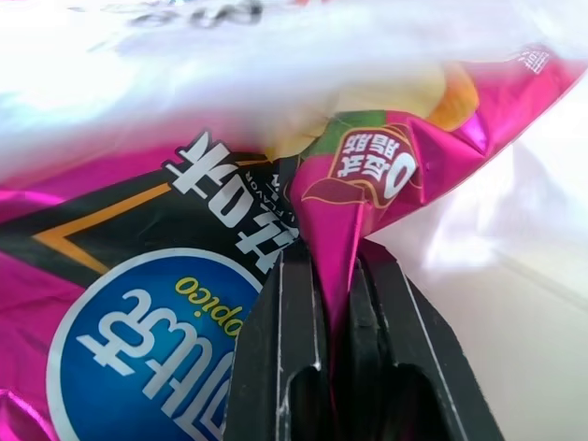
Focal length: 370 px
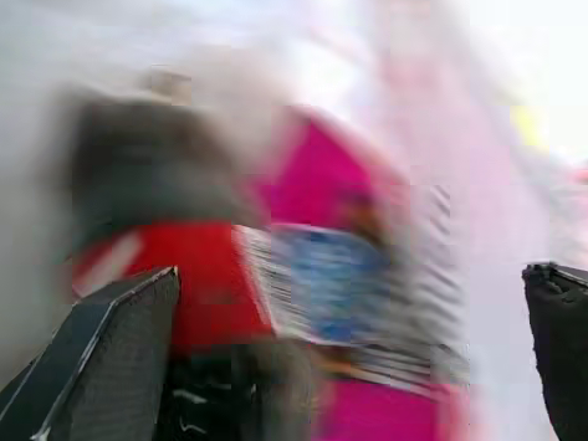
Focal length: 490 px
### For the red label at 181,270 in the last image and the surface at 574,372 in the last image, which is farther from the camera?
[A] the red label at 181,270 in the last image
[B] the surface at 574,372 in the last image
A

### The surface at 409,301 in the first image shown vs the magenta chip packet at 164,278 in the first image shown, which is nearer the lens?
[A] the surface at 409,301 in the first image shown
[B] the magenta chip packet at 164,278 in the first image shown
A

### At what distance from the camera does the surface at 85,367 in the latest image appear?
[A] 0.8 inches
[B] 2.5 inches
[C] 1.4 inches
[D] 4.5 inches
B

